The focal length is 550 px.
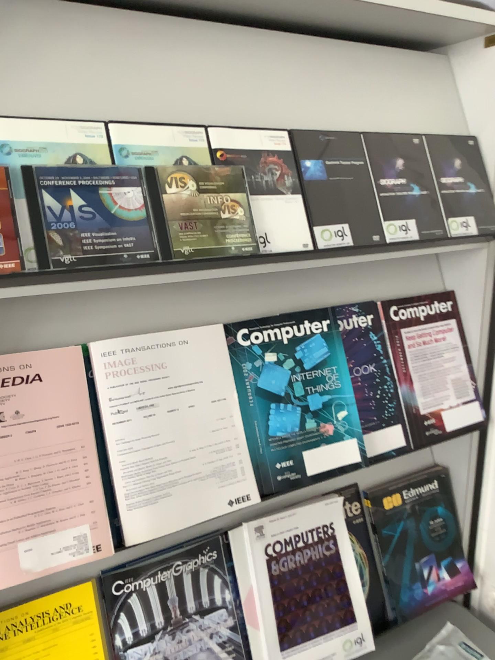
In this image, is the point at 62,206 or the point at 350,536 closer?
the point at 62,206

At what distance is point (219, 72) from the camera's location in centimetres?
80

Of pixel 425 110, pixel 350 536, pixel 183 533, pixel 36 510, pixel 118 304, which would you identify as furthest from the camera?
pixel 350 536

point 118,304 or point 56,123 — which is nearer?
point 56,123

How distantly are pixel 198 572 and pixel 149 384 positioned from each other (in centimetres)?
35

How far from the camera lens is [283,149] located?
80cm

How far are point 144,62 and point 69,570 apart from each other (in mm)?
747

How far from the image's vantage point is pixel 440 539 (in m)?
1.14

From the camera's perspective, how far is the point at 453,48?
3.31ft

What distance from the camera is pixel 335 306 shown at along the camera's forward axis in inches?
38.5

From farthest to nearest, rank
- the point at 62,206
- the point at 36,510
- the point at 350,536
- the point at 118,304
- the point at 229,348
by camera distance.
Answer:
the point at 350,536
the point at 229,348
the point at 118,304
the point at 36,510
the point at 62,206

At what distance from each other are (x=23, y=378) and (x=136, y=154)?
1.06ft

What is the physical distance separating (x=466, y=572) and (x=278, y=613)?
0.48 m

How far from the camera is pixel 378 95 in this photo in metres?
0.94

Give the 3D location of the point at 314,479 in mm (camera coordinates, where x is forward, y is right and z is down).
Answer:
(892, 111, 255)

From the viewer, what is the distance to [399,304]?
1.04m

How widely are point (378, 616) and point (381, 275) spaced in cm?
68

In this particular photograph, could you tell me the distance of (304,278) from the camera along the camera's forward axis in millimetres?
965

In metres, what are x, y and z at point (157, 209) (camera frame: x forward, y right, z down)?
(0.69, -0.11, -0.14)

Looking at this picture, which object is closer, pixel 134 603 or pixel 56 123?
pixel 56 123

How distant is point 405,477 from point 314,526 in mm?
249

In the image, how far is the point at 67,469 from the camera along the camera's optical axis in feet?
2.32

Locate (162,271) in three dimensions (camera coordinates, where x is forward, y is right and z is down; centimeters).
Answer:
(69, -11, -7)
